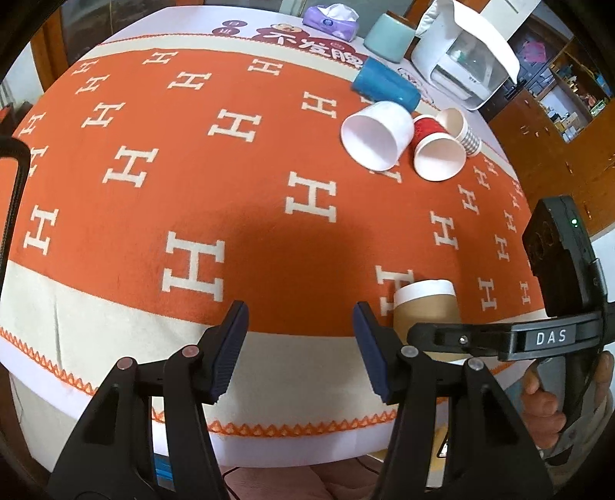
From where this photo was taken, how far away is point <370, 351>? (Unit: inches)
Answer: 3.5in.
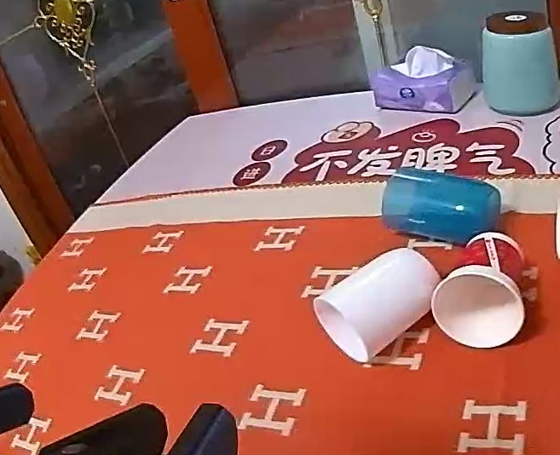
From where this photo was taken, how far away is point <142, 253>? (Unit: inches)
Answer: 27.2in.
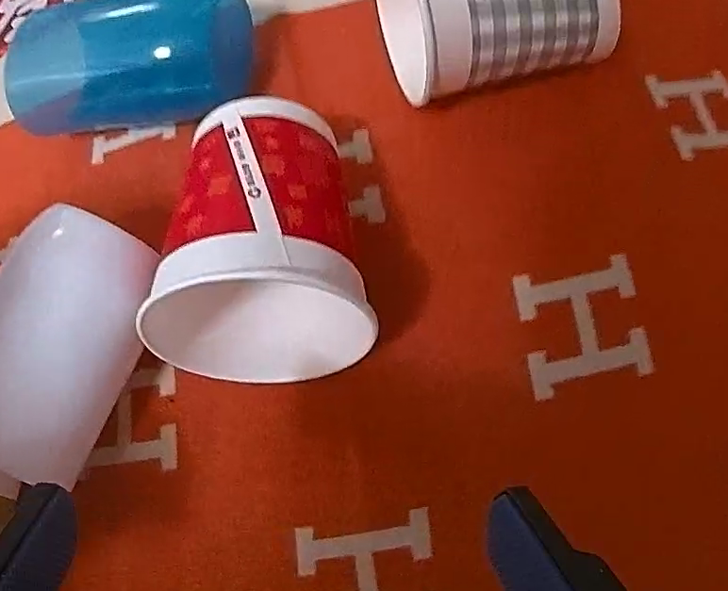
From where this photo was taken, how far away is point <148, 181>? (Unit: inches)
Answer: 9.9in.
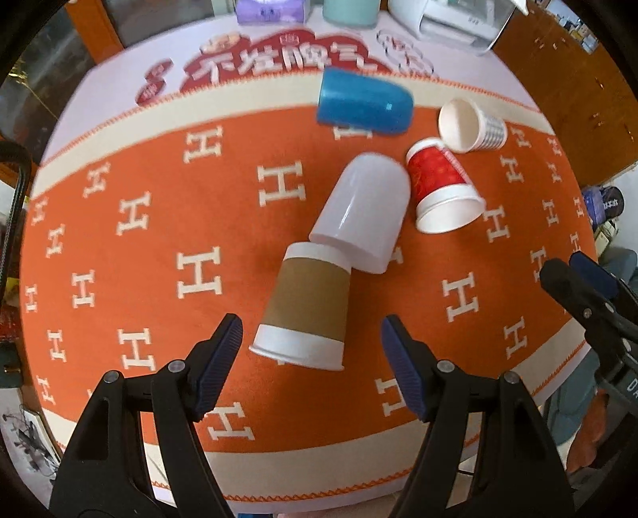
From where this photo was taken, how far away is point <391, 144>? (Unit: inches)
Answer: 10.5in.
